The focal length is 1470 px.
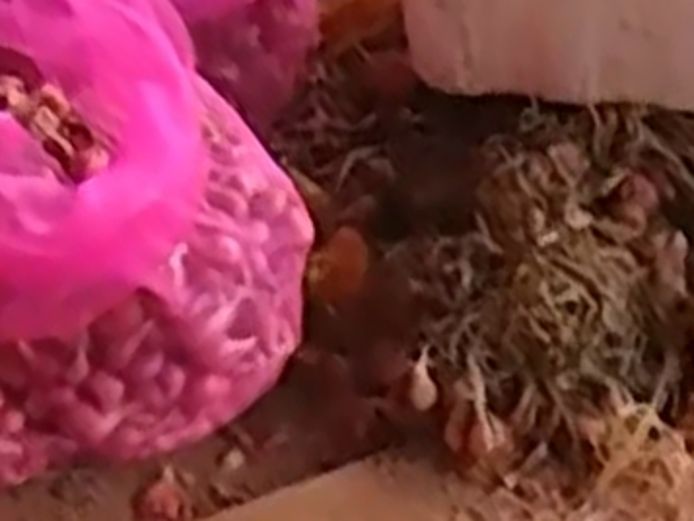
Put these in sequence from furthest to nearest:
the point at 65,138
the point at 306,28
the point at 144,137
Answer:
1. the point at 306,28
2. the point at 65,138
3. the point at 144,137

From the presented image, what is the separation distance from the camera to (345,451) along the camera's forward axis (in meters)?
1.19

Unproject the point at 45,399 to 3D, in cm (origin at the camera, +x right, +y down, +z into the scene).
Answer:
(-21.9, 10.1, 108.3)

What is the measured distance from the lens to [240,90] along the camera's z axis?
1419mm

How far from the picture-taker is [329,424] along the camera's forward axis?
3.903 feet

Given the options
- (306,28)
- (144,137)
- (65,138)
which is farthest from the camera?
(306,28)

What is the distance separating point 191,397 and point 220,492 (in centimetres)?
9.0

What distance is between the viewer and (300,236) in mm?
1140

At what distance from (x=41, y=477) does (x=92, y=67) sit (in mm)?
314

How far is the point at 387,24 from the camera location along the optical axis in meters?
1.64

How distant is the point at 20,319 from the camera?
1.04 metres

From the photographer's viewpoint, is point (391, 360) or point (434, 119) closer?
point (391, 360)

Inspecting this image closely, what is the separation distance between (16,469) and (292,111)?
0.54 metres

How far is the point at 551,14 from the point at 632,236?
237 millimetres

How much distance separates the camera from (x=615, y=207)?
1.33m

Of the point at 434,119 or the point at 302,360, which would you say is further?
the point at 434,119

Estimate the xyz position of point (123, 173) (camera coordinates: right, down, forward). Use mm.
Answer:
(-145, -56, 959)

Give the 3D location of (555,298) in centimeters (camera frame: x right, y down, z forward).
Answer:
(16.3, 3.0, 115.0)

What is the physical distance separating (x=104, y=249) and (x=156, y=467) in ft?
0.73

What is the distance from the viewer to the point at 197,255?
104.8cm

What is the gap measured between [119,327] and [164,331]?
0.103 ft

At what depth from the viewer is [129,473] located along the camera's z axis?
113.3cm
